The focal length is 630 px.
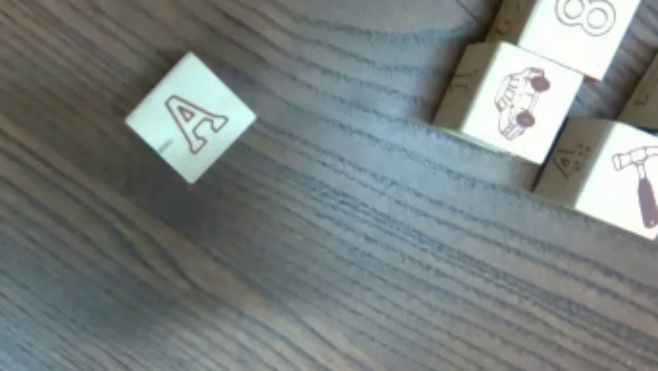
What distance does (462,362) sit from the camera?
253 millimetres

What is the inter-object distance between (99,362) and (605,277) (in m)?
0.196

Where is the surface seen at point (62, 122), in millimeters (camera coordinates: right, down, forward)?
(-96, -23, 213)

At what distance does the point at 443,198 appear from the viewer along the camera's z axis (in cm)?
24.1

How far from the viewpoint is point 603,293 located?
258mm

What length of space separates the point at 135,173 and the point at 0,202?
51 mm

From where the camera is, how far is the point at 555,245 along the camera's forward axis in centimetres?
25.1

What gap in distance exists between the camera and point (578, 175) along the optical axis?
222 mm

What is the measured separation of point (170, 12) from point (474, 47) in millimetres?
104

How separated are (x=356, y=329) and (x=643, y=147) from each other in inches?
4.49

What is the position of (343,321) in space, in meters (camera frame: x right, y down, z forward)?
(0.005, 0.052, 0.242)

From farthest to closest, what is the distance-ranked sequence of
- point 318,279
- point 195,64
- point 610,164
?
point 318,279 → point 610,164 → point 195,64

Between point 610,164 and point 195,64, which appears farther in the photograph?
point 610,164

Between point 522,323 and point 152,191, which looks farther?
point 522,323

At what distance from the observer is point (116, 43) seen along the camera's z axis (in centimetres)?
21.2

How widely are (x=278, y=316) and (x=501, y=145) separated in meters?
0.100

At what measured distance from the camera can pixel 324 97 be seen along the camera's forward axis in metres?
0.228

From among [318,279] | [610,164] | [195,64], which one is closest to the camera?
[195,64]

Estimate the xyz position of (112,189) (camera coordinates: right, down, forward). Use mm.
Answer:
(-79, 1, 219)

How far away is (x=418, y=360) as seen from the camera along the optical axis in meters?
0.250

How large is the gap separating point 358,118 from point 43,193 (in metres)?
0.118

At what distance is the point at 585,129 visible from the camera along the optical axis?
0.226 m

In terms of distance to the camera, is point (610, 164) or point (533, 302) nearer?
point (610, 164)
